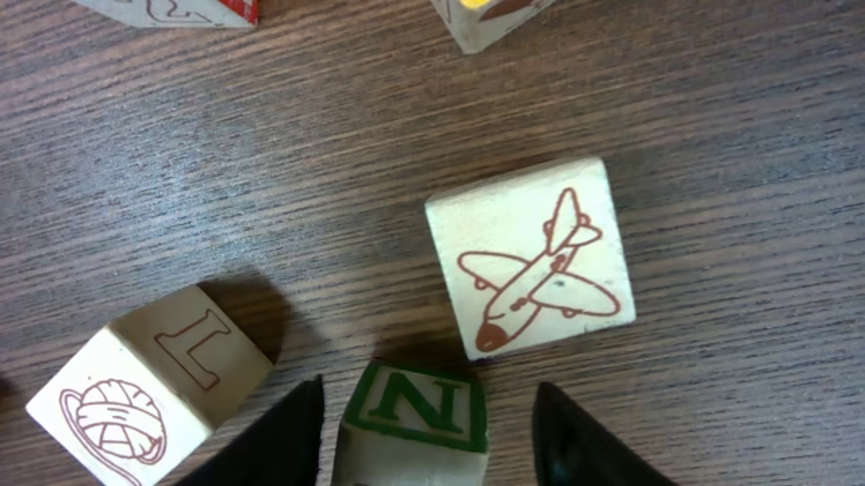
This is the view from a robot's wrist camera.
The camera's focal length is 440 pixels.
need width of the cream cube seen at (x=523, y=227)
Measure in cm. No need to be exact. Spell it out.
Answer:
Three centimetres.
